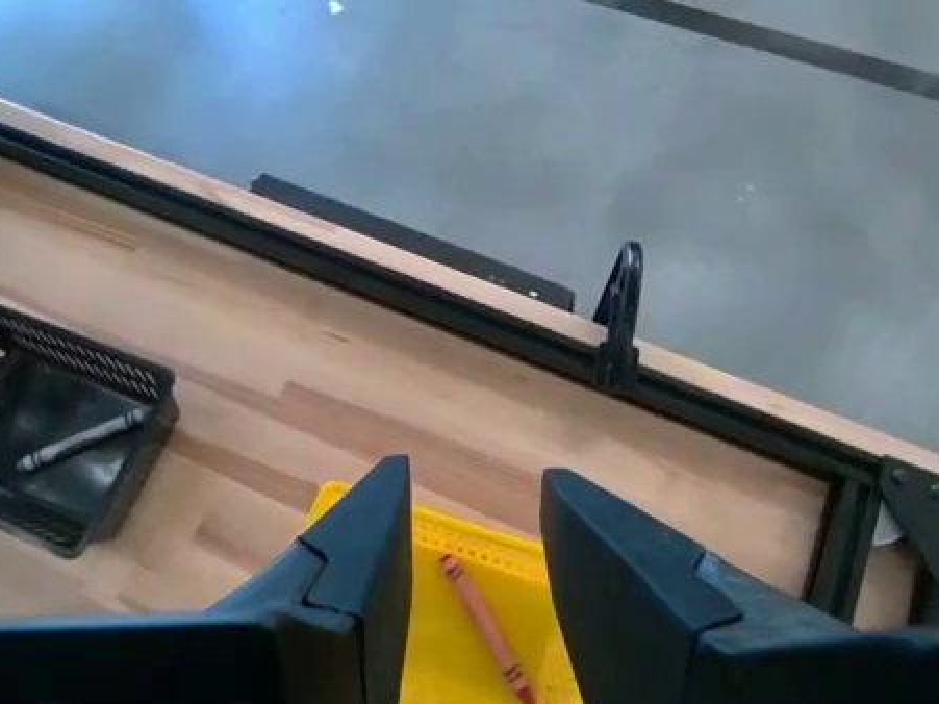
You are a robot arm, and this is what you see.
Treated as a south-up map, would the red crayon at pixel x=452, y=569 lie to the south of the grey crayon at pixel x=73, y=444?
no

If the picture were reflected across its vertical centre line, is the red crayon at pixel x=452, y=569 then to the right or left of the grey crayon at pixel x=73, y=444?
left

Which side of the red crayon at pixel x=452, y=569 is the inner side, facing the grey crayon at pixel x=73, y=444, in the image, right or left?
left

